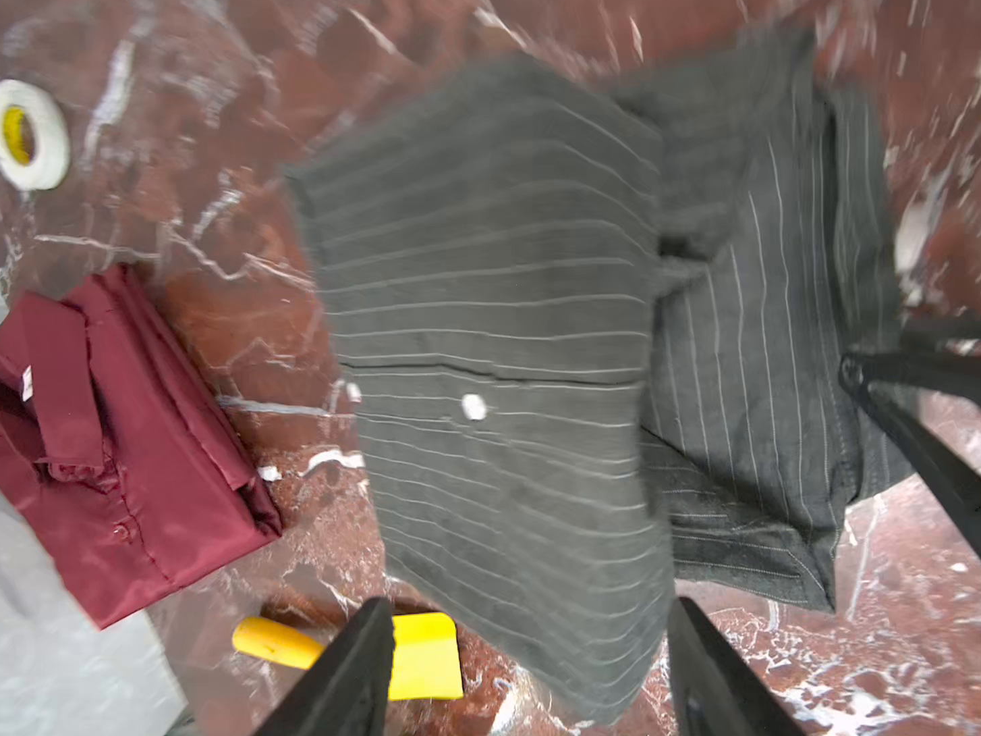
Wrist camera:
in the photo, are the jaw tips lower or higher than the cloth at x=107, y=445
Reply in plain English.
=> In the photo, the jaw tips appear lower than the cloth at x=107, y=445.
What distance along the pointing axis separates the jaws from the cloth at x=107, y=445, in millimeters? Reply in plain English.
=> The fingertips would come level with the cloth at x=107, y=445 after a forward move of 246 mm.
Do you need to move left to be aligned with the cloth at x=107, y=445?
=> yes
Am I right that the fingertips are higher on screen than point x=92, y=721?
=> Yes.
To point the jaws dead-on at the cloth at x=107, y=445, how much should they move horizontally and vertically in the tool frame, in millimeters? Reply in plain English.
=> To line the gripper up with the cloth at x=107, y=445 in its own frame, it should move 340 mm left and 131 mm down.
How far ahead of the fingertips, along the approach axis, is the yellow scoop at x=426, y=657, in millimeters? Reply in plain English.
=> Only counting the approach direction, the yellow scoop at x=426, y=657 is forward of the fingertip plane by 146 mm.
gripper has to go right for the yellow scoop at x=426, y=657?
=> no
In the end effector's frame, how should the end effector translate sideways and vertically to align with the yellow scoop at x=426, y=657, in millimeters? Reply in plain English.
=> To line the gripper up with the yellow scoop at x=426, y=657 in its own frame, it should move 72 mm left and 235 mm down.
